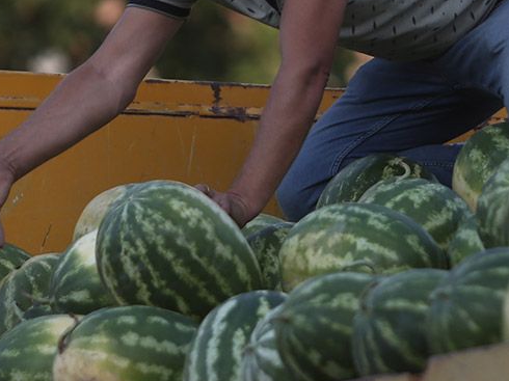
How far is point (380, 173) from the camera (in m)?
8.930
